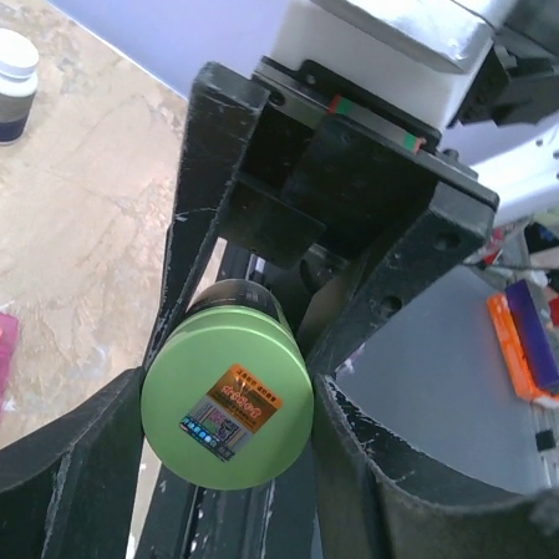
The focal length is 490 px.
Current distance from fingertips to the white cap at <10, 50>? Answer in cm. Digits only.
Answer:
36.9
